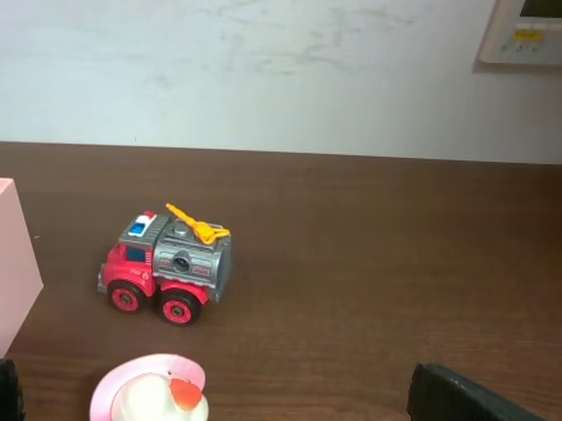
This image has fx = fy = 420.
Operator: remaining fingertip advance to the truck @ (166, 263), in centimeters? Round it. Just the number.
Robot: 19
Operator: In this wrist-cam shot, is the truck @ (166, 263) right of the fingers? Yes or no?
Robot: No.
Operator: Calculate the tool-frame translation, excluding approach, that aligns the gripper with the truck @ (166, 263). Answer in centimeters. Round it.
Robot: left: 4, then down: 8
